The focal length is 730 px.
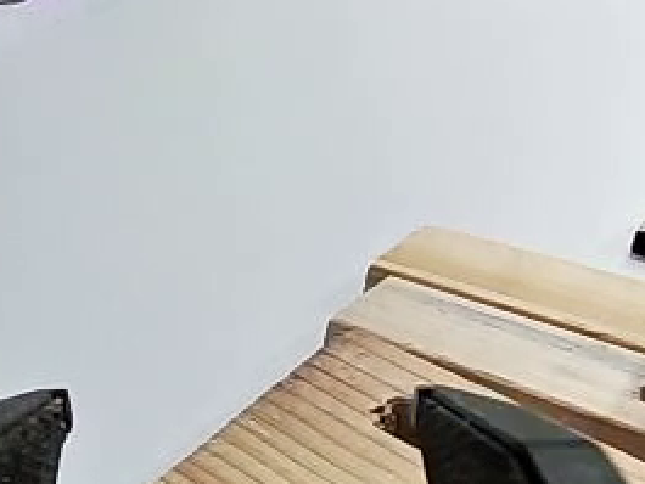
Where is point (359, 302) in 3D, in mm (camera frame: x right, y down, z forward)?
(12, 21, 259)

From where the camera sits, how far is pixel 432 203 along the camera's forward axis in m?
0.357

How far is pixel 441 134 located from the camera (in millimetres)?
413

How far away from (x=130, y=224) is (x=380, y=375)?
173mm

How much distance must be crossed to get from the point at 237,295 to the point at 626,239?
157 mm

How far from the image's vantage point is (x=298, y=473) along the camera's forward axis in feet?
0.633

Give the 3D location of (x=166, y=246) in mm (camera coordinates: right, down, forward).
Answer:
(-71, 2, 335)

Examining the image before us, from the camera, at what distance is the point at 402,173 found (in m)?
0.381

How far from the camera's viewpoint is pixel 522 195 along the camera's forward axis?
1.162ft

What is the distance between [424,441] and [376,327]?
0.486ft

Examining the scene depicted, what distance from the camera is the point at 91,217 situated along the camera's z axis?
14.06 inches

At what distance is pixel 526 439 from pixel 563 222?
0.272 m

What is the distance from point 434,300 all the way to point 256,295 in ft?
0.254

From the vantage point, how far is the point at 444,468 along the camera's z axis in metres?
0.090

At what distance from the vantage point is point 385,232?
13.39 inches

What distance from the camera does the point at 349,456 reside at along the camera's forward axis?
0.199 meters

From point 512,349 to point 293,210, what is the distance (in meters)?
0.150

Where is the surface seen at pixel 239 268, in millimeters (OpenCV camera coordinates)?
(-36, 12, 320)
